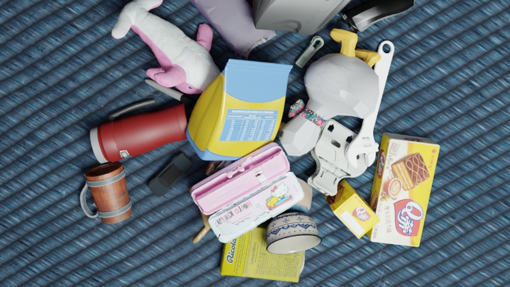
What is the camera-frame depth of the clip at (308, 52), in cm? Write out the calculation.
Edge pixels: (321, 37), (296, 65)
Actual size across the line of sight: about 7.9 cm
Apparent size = sqrt((321 - 296)^2 + (65 - 37)^2) = 38 px
Focal length: about 550 px
Distance from the camera = focal length * actual size / apparent size = 550 * 7.9 / 38 = 114.3 cm
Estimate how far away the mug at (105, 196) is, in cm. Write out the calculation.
Edge pixels: (107, 162), (107, 223)
Actual size across the line of sight: about 13.2 cm
Apparent size = 223 - 162 = 61 px
Distance from the camera = focal length * actual size / apparent size = 550 * 13.2 / 61 = 119.0 cm
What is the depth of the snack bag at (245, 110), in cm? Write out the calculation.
Edge pixels: (192, 111), (284, 111)
Actual size across the line of sight: about 18.0 cm
Apparent size = 284 - 192 = 92 px
Distance from the camera = focal length * actual size / apparent size = 550 * 18.0 / 92 = 107.6 cm
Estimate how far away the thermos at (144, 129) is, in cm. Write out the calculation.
Edge pixels: (91, 146), (187, 122)
Actual size across the line of sight: about 20.7 cm
Apparent size = sqrt((187 - 91)^2 + (146 - 122)^2) = 99 px
Distance from the camera = focal length * actual size / apparent size = 550 * 20.7 / 99 = 115.0 cm
